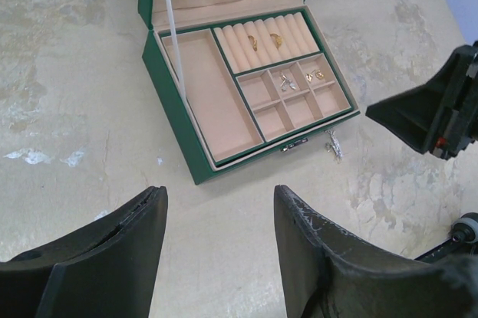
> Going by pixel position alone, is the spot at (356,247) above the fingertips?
No.
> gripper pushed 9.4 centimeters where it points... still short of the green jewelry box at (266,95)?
Yes.
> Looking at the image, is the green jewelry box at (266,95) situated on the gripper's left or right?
Right.
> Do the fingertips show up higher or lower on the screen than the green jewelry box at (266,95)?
Lower.
